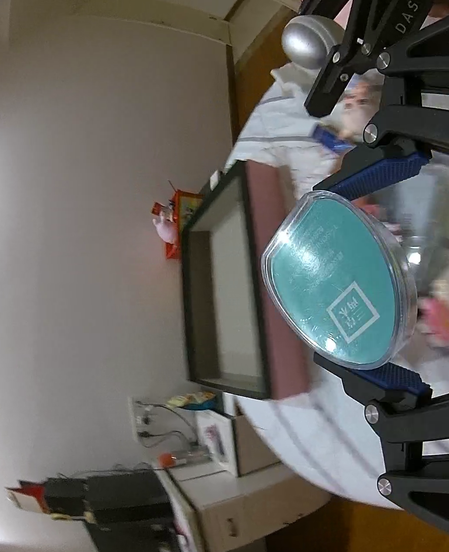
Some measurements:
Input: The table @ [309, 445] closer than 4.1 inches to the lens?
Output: No
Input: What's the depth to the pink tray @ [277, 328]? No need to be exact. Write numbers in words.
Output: Ten inches
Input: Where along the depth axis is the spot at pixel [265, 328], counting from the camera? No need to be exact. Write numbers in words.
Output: Ten inches
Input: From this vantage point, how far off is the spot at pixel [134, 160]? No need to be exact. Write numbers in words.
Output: Fifty-nine inches
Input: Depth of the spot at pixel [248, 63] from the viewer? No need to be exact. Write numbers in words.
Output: Seventy-four inches
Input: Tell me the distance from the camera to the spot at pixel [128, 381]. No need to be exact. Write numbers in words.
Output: Forty-seven inches
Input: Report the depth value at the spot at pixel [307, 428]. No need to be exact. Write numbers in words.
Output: Ten inches
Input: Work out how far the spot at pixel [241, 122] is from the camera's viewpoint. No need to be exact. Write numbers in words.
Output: Seventy-five inches
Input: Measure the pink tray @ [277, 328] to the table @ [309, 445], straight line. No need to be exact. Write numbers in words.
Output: Six inches
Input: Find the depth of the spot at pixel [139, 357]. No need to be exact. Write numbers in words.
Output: Forty-nine inches
